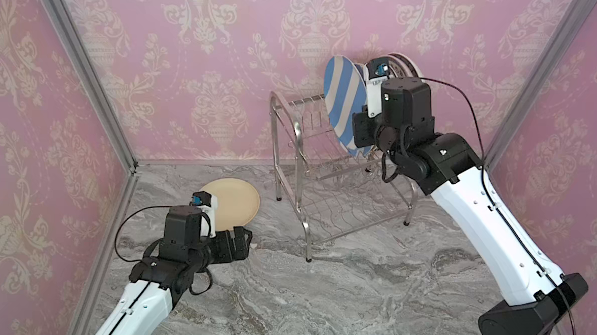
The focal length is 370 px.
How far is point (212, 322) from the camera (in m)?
0.901
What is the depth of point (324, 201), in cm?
107.4
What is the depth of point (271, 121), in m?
0.902
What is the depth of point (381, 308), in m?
0.921
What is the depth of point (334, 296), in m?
0.941
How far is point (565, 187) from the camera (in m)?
0.936
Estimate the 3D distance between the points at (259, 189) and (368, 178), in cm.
34.8
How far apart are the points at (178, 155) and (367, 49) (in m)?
0.694
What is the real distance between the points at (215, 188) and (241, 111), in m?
0.248
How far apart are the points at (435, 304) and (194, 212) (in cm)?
64.2
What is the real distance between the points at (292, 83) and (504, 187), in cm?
75.2
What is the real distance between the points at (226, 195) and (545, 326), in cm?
86.2
